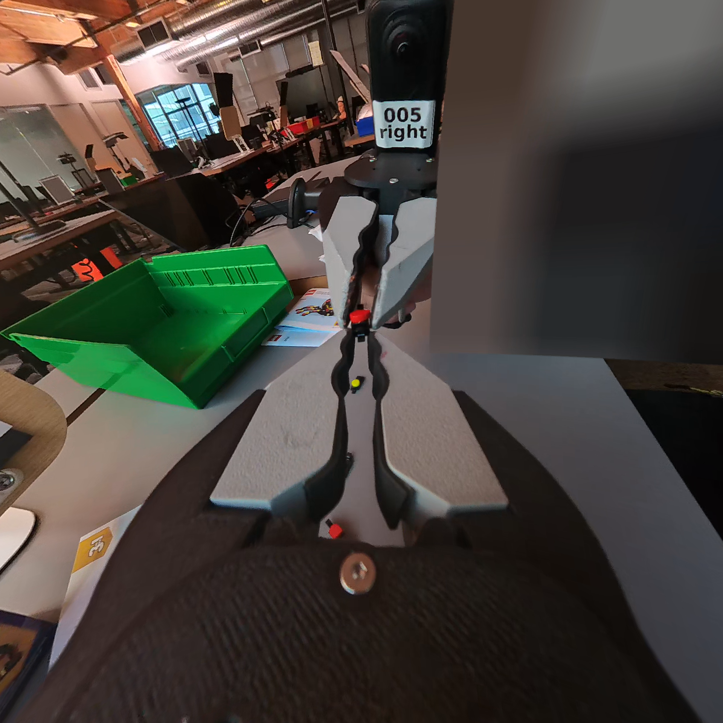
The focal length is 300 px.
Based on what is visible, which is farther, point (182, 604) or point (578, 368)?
point (578, 368)

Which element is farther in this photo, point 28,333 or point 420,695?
point 28,333

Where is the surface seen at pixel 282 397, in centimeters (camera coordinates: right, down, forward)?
(-2.4, 1.1, 9.2)

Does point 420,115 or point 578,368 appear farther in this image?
point 578,368

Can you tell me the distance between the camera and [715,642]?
0.435 ft

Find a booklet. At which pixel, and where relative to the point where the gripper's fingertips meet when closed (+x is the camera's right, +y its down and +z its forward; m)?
[309,324], offset (-0.070, -0.035, 0.258)

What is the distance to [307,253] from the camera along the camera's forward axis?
564 mm

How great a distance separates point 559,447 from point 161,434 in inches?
14.45

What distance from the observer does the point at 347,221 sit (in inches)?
6.76

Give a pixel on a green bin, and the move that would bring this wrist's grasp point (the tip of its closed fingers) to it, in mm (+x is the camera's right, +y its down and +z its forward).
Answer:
(156, 313), offset (-361, -70, 384)

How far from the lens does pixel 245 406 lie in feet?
0.29

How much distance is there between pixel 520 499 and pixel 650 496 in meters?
0.18

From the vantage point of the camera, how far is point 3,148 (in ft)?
15.00

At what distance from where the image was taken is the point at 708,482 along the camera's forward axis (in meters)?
0.29

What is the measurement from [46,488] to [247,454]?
0.38 meters

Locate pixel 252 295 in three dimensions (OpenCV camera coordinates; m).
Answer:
(-0.164, -0.100, 0.457)

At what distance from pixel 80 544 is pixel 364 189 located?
0.34 meters

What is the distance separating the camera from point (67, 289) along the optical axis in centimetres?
349.2

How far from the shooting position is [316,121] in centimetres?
470.6
